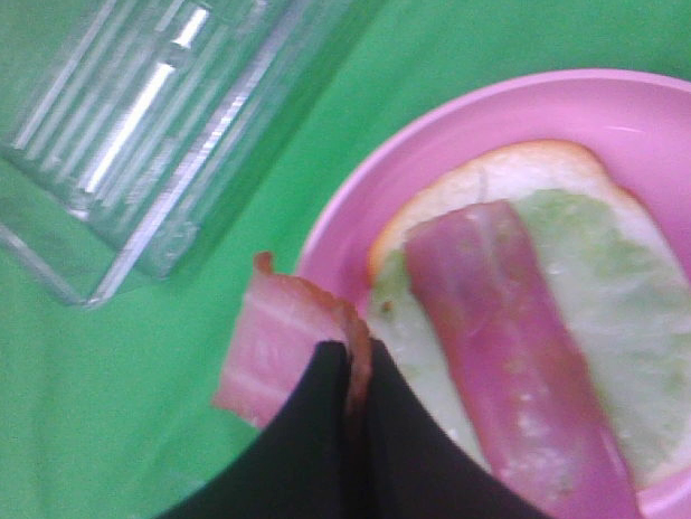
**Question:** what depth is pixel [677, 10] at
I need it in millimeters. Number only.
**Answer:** 211

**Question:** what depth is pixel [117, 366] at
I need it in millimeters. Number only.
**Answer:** 270

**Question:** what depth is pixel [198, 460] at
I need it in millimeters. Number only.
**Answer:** 260

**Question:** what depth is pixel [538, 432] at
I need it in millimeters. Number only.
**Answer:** 194

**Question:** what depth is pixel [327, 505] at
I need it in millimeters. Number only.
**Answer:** 64

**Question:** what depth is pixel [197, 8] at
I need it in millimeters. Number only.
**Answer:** 256

